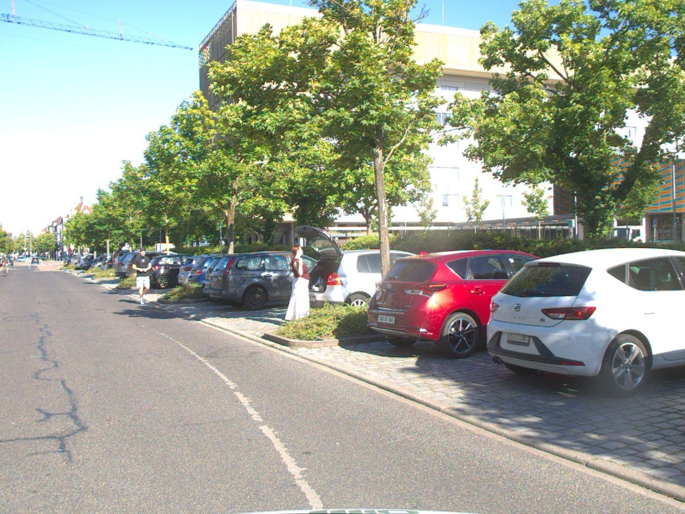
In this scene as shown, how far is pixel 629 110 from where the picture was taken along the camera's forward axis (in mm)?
20766

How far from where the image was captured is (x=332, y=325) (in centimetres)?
1213

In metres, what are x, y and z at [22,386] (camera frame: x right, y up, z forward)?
(-3.99, -1.53, 8.53)

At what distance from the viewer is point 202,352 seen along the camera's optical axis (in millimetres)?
11323

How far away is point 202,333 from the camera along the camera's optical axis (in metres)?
14.4

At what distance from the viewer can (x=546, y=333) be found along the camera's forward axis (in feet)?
24.1

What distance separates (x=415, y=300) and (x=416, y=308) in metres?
0.19

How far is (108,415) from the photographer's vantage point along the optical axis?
6.88 meters

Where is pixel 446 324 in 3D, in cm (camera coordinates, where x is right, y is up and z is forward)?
(146, -90, 979)

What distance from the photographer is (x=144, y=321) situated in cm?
1697

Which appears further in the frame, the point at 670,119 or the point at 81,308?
the point at 81,308

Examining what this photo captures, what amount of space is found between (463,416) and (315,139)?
6.60 meters

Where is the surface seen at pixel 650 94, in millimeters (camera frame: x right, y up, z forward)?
(9288, 4688, 21035)

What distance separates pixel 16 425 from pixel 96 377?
2.64m

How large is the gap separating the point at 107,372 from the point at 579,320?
6.19m

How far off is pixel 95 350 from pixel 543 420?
796 centimetres

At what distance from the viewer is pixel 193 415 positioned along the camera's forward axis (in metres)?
6.83

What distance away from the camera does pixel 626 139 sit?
23.1 m

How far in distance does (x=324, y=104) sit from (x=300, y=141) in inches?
39.4

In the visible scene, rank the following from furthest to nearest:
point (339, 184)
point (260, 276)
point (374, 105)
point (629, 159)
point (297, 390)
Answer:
point (339, 184), point (629, 159), point (260, 276), point (374, 105), point (297, 390)

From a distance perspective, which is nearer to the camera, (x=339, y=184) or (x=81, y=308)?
(x=81, y=308)

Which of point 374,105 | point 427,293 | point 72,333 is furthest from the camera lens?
point 72,333

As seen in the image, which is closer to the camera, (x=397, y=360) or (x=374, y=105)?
(x=397, y=360)
